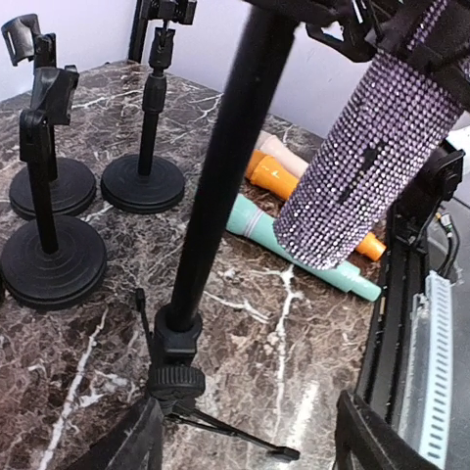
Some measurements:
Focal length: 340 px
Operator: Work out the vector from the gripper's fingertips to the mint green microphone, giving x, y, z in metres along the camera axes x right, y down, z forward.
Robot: [0.005, -0.069, 0.283]
